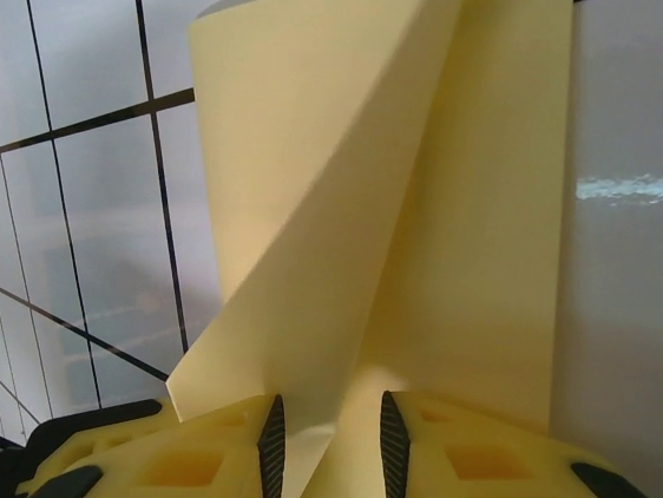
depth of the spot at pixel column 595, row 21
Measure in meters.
approx. 0.065 meters

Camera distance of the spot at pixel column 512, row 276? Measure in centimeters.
approx. 8.0 centimeters

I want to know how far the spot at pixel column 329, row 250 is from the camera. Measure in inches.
approx. 4.0 inches

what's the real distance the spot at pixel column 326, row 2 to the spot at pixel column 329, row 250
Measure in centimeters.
approx. 5.1 centimeters

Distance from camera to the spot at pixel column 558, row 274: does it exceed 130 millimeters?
no

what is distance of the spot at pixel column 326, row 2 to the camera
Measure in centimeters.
approx. 9.3 centimeters

